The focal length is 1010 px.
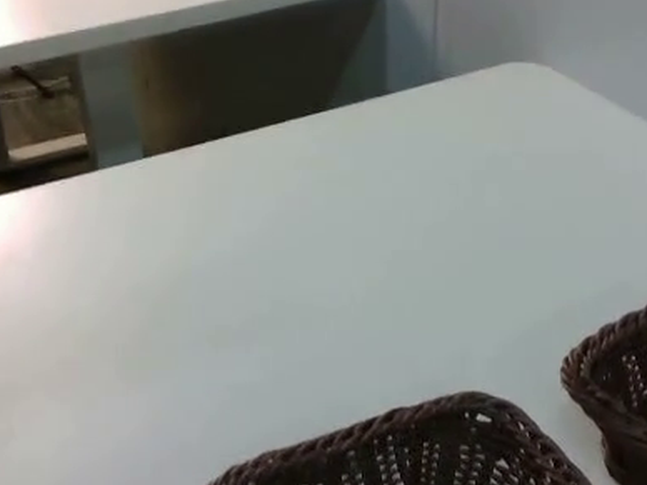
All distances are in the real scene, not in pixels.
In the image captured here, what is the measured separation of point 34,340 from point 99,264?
0.314ft

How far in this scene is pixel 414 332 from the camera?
2.312ft

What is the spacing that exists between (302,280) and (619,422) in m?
0.292

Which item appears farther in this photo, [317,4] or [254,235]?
[317,4]

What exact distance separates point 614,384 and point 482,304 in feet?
0.518

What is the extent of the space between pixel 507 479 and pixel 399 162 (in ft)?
1.369

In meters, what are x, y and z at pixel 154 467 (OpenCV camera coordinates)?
(-0.101, 0.134, 0.601)

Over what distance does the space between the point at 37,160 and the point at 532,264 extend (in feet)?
6.169

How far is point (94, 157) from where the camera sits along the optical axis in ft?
4.278

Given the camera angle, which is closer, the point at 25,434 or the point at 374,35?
the point at 25,434

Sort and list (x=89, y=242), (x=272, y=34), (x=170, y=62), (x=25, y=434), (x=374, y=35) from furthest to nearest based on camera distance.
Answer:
1. (x=170, y=62)
2. (x=272, y=34)
3. (x=374, y=35)
4. (x=89, y=242)
5. (x=25, y=434)

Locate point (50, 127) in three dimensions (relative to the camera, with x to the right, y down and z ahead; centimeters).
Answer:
(-67.6, -28.4, 256.4)

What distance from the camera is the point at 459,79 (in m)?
1.051

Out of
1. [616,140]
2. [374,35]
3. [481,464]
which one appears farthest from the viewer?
[374,35]

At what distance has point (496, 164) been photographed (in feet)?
2.961

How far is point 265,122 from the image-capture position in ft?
5.437

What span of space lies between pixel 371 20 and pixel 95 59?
0.380m

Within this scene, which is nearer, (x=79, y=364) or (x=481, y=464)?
(x=481, y=464)

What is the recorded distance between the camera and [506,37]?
1134 mm

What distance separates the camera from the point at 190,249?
794 mm

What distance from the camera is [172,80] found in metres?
1.706

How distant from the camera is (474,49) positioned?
1.196m

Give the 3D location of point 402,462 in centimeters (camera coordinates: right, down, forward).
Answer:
(4.3, 12.0, 54.8)
